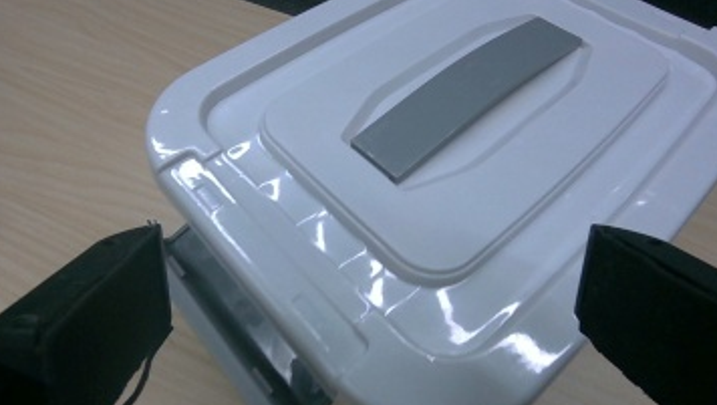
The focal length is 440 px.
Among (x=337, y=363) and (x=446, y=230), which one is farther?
(x=446, y=230)

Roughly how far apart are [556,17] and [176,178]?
184mm

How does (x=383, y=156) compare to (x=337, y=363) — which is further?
(x=383, y=156)

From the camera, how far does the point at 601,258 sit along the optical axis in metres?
0.083

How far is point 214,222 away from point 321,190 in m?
0.036

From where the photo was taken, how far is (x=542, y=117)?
0.170 metres

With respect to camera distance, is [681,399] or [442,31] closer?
[681,399]

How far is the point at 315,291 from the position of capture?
127 mm

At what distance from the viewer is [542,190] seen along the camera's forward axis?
15.1cm

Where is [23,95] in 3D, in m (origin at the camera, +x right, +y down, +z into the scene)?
(-0.277, -0.088, 0.345)

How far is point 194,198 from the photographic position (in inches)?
5.50

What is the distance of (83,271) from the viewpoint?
0.214 ft

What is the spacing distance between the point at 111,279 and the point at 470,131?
131mm

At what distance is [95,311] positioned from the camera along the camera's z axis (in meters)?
0.062

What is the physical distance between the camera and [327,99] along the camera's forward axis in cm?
16.9

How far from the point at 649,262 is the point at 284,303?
0.285ft

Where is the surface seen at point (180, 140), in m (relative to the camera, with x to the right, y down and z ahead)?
(-0.063, -0.022, 0.151)

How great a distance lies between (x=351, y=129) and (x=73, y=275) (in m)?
0.112

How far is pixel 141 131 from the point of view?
0.331m

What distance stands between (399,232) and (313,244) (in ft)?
0.090

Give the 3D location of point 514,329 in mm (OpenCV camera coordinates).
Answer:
(44, 36, 125)

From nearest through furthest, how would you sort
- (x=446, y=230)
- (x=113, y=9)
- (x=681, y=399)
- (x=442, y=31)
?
(x=681, y=399)
(x=446, y=230)
(x=442, y=31)
(x=113, y=9)

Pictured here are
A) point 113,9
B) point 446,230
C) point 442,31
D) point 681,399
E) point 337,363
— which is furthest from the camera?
point 113,9
